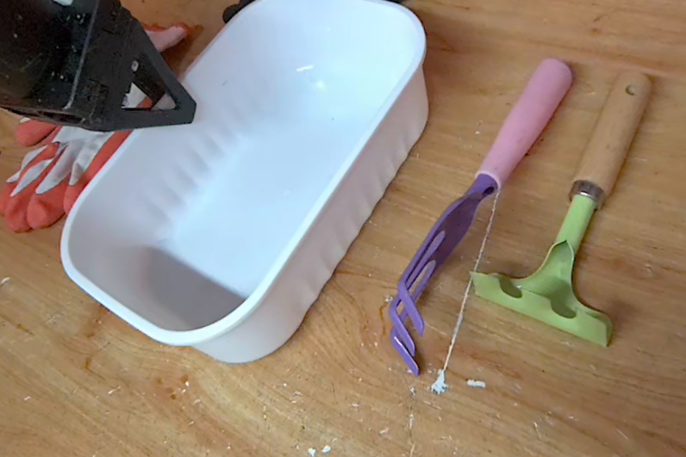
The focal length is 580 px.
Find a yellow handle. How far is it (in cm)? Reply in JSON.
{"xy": [628, 95], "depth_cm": 35.7}
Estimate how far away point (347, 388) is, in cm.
32.6
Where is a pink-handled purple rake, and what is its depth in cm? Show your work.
Position in the image: (553, 77)
Edge pixels: (396, 350), (550, 58)
Size in the image = sqrt((550 - 396)**2 + (350 - 58)**2) = 330 px
Real size ~ 20.6 cm
Depth = focal length * real size / size in the image = 580 * 20.6 / 330 = 36.2 cm
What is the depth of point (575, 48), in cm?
41.5
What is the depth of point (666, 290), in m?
0.308
